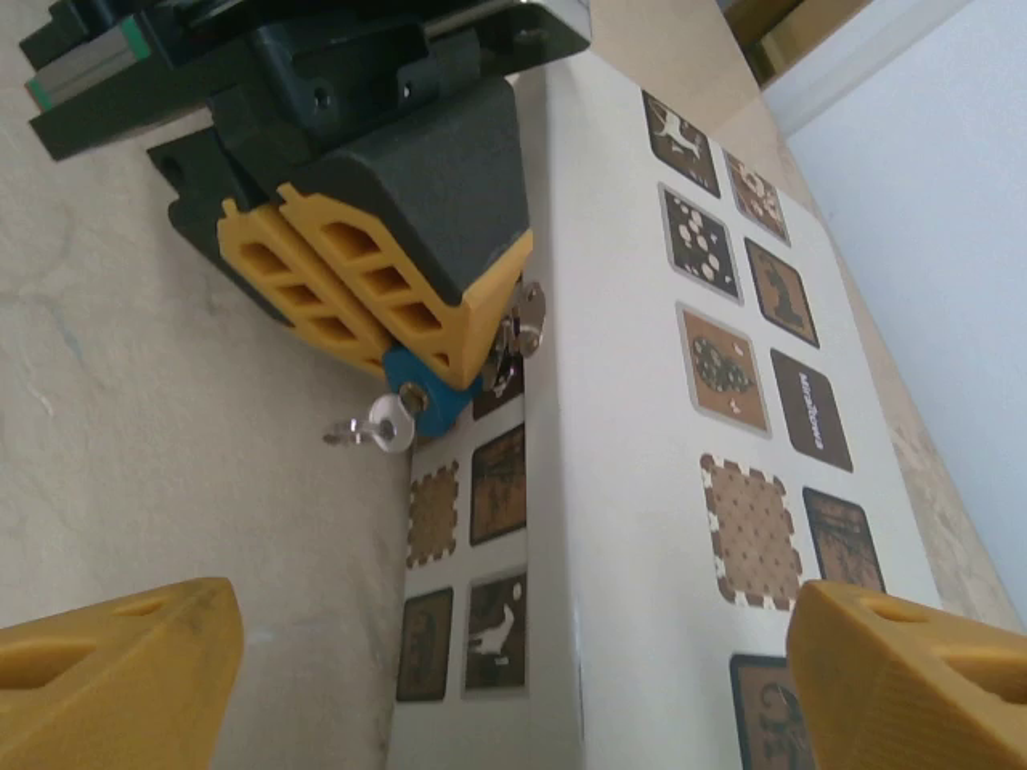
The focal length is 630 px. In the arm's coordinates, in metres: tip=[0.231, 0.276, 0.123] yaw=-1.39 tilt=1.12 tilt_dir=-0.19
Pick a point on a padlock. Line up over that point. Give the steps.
Padlock: pixel (422, 400)
Going straight down, the gripper lands at: (271, 671)
Error right in the picture ≈ 0.004 m
Error up in the picture ≈ 0.056 m
Picture right, in the arm's axes = (cos(yaw), sin(yaw)) = (cos(-1.39), sin(-1.39)) = (0.180, -0.984)
Picture up, in the arm's axes = (-sin(yaw), cos(yaw)) = (0.984, 0.180)
Move = error right × picture right + error up × picture up = 0.004 × (0.180, -0.984) + 0.056 × (0.984, 0.180) = (0.056, 0.006) m
Goal = tip + move = (0.231, 0.276) + (0.056, 0.006) = (0.287, 0.282) m
Distance to move = √(0.056² + 0.006²) = 0.056 m
Lined up before moving (within 0.02 m)? 0.056 ≥ 0.02, so no
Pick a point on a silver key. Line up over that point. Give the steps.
Silver key: pixel (376, 427)
Going straight down, the gripper lands at: (271, 671)
Error right in the picture ≈ -0.006 m (measured parallel to the ground, though from here the point appears right of the landing spot)
Error up in the picture ≈ 0.047 m
Picture right, in the arm's axes = (cos(yaw), sin(yaw)) = (cos(-1.39), sin(-1.39)) = (0.180, -0.984)
Picture up, in the arm's axes = (-sin(yaw), cos(yaw)) = (0.984, 0.180)
Move = error right × picture right + error up × picture up = -0.006 × (0.180, -0.984) + 0.047 × (0.984, 0.180) = (0.045, 0.014) m
Goal = tip + move = (0.231, 0.276) + (0.045, 0.014) = (0.276, 0.290) m
Distance to move = √(0.045² + 0.014²) = 0.047 m
Lined up before moving (within 0.02 m)? 0.047 ≥ 0.02, so no
